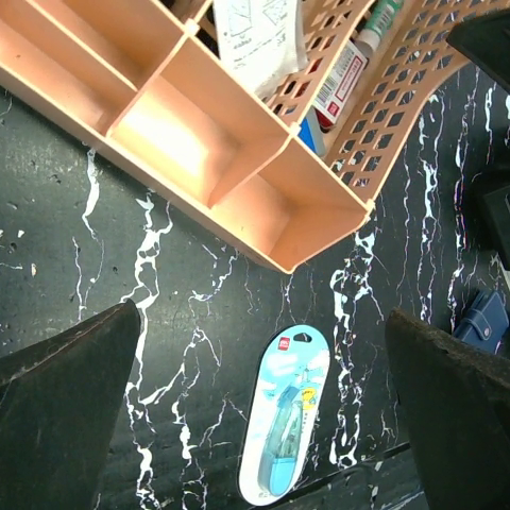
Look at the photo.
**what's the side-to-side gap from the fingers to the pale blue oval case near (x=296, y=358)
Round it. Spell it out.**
right by three centimetres

